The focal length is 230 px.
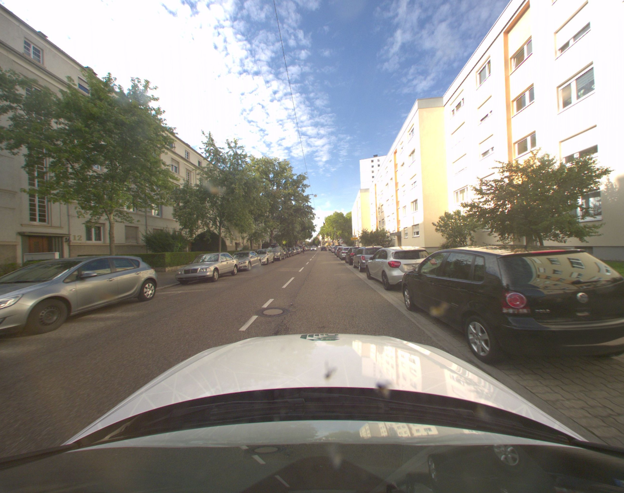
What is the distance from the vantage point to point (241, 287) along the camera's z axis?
8.82 meters

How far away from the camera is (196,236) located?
27916mm

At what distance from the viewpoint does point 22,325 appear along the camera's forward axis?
14.1 ft

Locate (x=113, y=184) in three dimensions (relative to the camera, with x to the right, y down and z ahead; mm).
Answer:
(-8850, -2626, 10204)

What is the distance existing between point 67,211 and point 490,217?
26589 mm

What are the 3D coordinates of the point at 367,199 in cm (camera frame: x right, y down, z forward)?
(1333, -1166, 6118)

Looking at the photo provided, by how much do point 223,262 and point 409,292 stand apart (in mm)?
10146

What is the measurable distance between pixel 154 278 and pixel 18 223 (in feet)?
48.5

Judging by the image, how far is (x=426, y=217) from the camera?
23.8 metres

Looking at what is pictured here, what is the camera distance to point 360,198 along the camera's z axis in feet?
201

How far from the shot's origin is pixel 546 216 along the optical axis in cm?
881

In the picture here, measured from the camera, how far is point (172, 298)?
7208 mm

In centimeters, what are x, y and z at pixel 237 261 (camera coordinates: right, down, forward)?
(-484, 100, 1423)

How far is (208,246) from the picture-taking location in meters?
27.1

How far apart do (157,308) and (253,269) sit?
1115 cm

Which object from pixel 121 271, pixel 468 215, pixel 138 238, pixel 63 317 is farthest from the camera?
pixel 138 238

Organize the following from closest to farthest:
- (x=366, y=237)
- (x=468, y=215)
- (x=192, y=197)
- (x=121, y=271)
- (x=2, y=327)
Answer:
1. (x=2, y=327)
2. (x=121, y=271)
3. (x=468, y=215)
4. (x=192, y=197)
5. (x=366, y=237)

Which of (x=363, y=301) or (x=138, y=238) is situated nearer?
(x=363, y=301)

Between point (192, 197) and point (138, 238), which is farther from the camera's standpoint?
point (138, 238)

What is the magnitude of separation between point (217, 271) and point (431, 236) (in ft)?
67.6

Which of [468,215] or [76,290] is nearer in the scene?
[76,290]

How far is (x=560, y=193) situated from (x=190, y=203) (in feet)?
78.3

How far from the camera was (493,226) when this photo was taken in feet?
36.8
